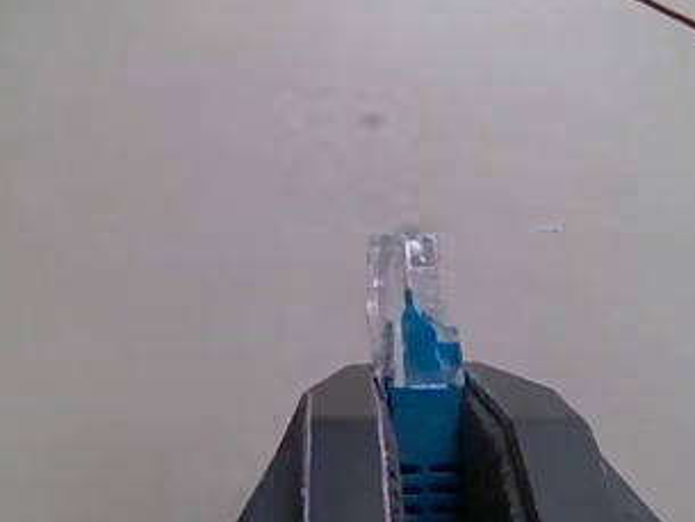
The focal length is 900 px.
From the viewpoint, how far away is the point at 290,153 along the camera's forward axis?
0.155 meters

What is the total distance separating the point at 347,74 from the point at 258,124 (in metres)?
0.020

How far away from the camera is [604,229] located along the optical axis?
0.507 feet

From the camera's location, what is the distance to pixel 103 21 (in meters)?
0.166

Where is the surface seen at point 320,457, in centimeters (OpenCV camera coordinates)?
(-0.2, 1.6, 7.3)

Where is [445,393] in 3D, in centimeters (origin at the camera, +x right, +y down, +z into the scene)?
(1.0, 1.3, 9.0)

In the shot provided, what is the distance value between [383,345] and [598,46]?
0.104m

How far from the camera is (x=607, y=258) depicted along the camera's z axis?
0.495 ft

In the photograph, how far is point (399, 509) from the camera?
0.072 meters

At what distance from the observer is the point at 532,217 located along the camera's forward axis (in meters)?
0.154

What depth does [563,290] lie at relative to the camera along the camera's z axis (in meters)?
0.146

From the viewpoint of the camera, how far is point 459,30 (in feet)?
0.577

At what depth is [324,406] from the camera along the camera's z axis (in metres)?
0.081

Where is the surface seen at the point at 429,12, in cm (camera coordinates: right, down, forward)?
(1.5, -4.7, 17.8)

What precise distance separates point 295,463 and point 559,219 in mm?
92

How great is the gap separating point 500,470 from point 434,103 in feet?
0.332
